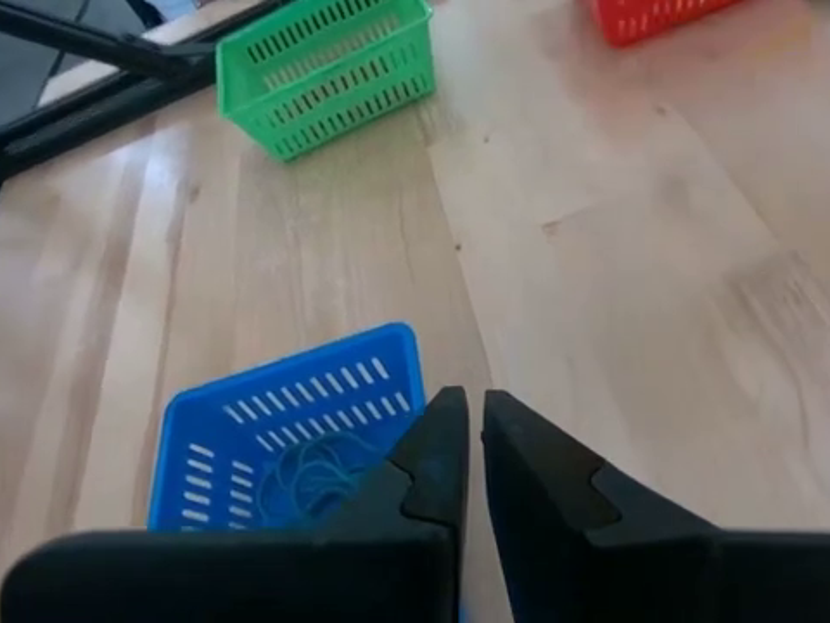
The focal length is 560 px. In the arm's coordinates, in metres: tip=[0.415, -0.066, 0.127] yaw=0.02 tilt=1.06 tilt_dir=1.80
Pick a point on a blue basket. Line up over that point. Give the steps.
Blue basket: pixel (344, 388)
Going straight down, the gripper lands at: (578, 566)
Error right in the picture ≈ -0.081 m
Error up in the picture ≈ 0.069 m
Picture right, in the arm's axes = (cos(yaw), sin(yaw)) = (cos(0.02), sin(0.02)) = (1.000, 0.020)
Picture up, in the arm's axes = (-sin(yaw), cos(yaw)) = (-0.020, 1.000)
Move = error right × picture right + error up × picture up = -0.081 × (1.000, 0.020) + 0.069 × (-0.020, 1.000) = (-0.082, 0.067) m
Goal = tip + move = (0.415, -0.066) + (-0.082, 0.067) = (0.333, 0.001) m
Length of the move = √((-0.082)² + 0.067²) = 0.106 m
Already lined up (within 0.02 m)? 0.106 ≥ 0.02, so no
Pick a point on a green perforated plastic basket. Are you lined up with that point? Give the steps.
Green perforated plastic basket: pixel (313, 77)
Going straight down, the gripper lands at: (578, 566)
Error right in the picture ≈ -0.108 m
Error up in the picture ≈ 0.284 m
Picture right, in the arm's axes = (cos(yaw), sin(yaw)) = (cos(0.02), sin(0.02)) = (1.000, 0.020)
Picture up, in the arm's axes = (-sin(yaw), cos(yaw)) = (-0.020, 1.000)
Move = error right × picture right + error up × picture up = -0.108 × (1.000, 0.020) + 0.284 × (-0.020, 1.000) = (-0.114, 0.282) m
Goal = tip + move = (0.415, -0.066) + (-0.114, 0.282) = (0.301, 0.216) m
Length of the move = √((-0.114)² + 0.282²) = 0.304 m
Lined up (within 0.02 m)? 0.304 ≥ 0.02, so no
